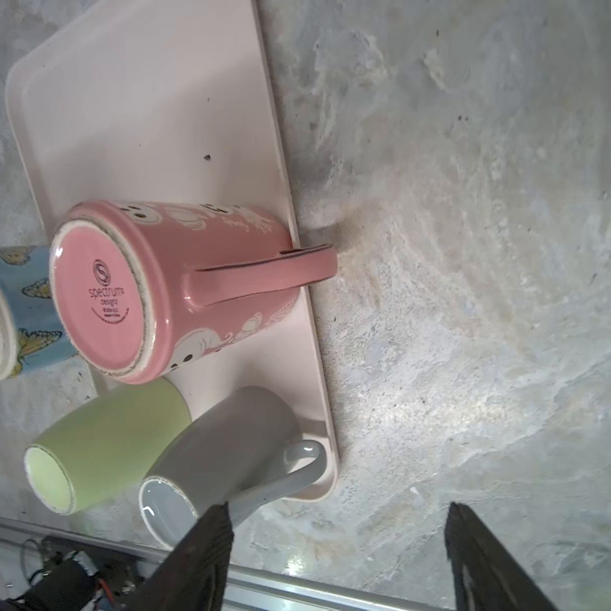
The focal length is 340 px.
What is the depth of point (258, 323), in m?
0.222
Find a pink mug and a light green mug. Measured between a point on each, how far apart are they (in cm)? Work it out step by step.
Pink mug: at (169, 278), depth ≈ 15.2 cm
Light green mug: at (98, 450), depth ≈ 26.6 cm
Gap in the image plane ≈ 15.5 cm
Depth gap = 26.6 − 15.2 = 11.4 cm
Straight-line distance = √(gap in the image plane² + depth gap²) = √(15.5² + 11.4²) = 19.2 cm
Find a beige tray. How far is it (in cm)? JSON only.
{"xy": [142, 92], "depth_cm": 26.7}
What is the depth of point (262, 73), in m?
0.229
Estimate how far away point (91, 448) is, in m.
0.264
